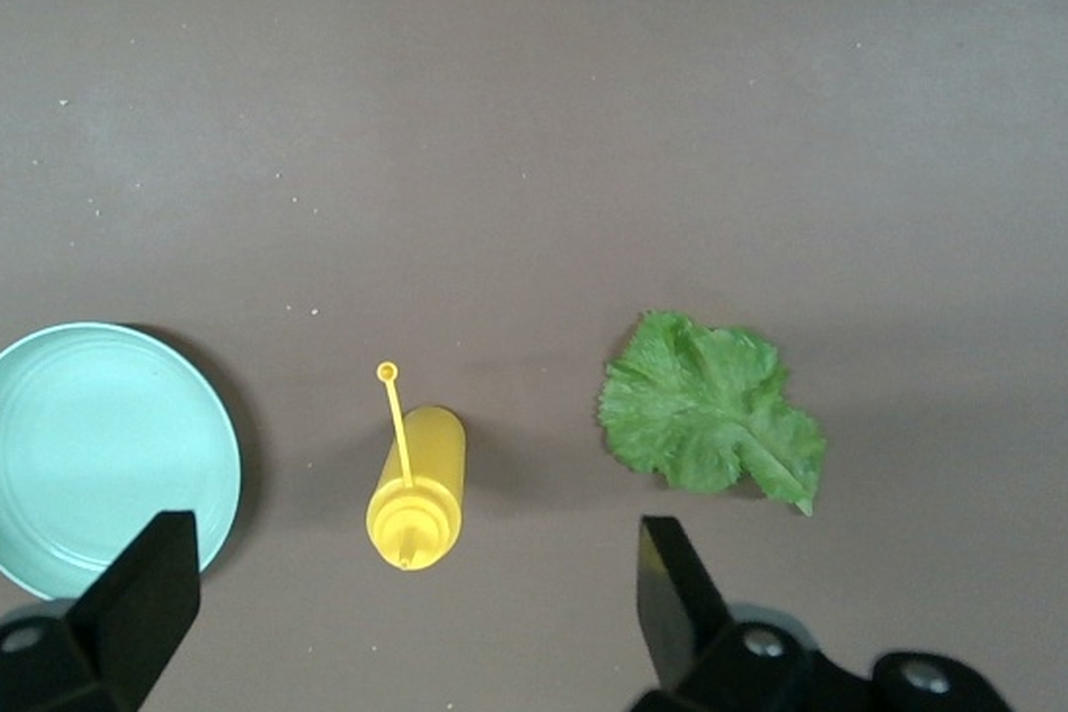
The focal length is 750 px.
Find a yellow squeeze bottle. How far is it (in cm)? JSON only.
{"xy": [417, 499], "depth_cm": 36.6}
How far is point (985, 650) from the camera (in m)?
0.51
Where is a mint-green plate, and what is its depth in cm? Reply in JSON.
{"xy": [90, 431], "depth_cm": 52.0}
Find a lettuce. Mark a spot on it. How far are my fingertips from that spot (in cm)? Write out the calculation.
Where the fingertips would meet: pixel (426, 532), depth: about 16.4 cm
Lettuce: pixel (696, 412), depth: about 49.6 cm
Ahead = object depth - fingertip depth = 49.6 - 16.4 = 33.2 cm
Right of the fingertips: about 15.7 cm
Down from the fingertips: about 4.2 cm
Straight-line distance = sqrt(ahead^2 + right^2 + down^2) = sqrt(33.2^2 + 15.7^2 + 4.2^2) = 37.0 cm
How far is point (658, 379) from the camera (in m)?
0.49
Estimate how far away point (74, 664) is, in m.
0.10
